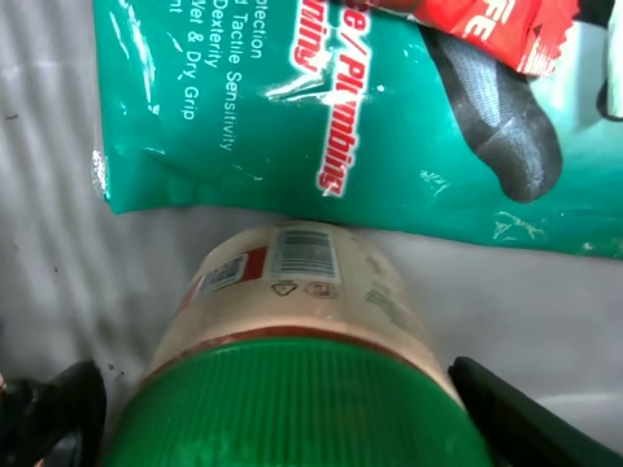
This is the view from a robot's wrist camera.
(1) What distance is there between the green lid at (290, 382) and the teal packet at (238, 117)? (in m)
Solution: Going straight from the green lid at (290, 382) to the teal packet at (238, 117) covers 0.062 m.
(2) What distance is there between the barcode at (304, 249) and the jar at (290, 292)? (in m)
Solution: Going straight from the barcode at (304, 249) to the jar at (290, 292) covers 0.019 m.
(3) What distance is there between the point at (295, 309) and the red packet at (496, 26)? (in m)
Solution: Going straight from the point at (295, 309) to the red packet at (496, 26) covers 0.069 m.
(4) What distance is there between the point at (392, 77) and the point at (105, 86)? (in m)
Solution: Going straight from the point at (392, 77) to the point at (105, 86) covers 0.066 m.
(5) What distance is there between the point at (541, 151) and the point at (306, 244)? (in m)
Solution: Going straight from the point at (541, 151) to the point at (306, 244) covers 0.059 m.
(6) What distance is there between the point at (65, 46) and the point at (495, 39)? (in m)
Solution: Going straight from the point at (65, 46) to the point at (495, 39) covers 0.103 m.
